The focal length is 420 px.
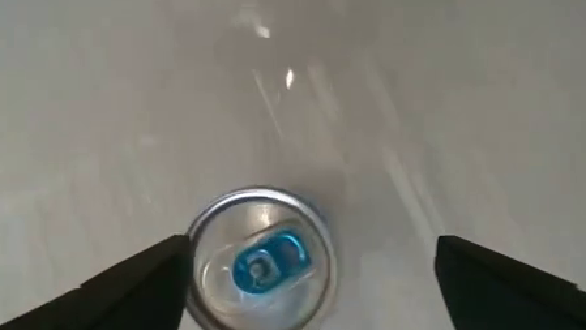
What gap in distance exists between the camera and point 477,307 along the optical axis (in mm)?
88

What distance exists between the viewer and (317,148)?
0.865ft

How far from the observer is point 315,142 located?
264mm

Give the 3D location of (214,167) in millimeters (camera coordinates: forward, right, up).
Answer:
(267, -50, -2)

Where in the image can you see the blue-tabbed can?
(261, 268)

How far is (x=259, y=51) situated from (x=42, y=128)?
153mm

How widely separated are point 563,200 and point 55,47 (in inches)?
13.19

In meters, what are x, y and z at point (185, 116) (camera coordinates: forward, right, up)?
(0.270, -0.069, 0.031)

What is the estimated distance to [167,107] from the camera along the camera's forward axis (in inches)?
10.69

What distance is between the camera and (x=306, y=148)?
0.264 m

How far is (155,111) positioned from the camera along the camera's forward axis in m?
0.272

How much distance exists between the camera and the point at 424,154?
25.9cm

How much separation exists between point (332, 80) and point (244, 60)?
0.057 metres

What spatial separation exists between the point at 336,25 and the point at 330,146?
76mm

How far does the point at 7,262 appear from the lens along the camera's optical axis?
0.273m
